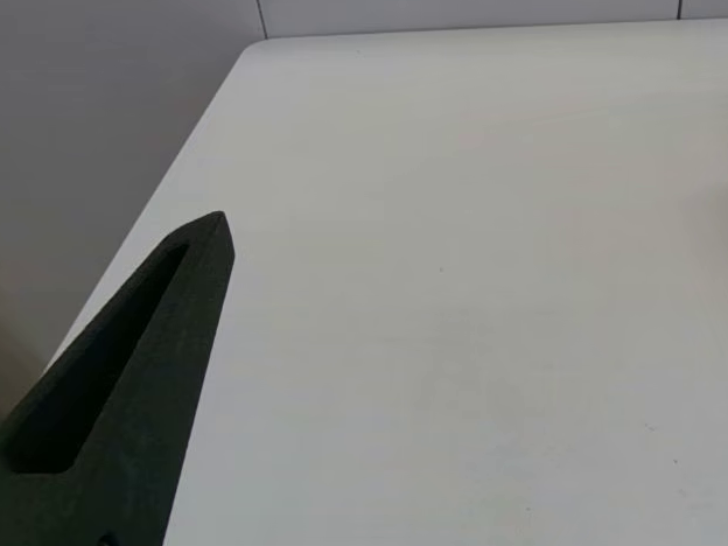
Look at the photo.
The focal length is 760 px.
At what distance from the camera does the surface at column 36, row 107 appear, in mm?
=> 807
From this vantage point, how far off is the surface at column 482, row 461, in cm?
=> 34.3
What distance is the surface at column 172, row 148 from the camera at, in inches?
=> 32.2
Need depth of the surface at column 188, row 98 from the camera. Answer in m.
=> 0.777
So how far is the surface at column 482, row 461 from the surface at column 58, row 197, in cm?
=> 68.2
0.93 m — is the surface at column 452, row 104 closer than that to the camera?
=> yes
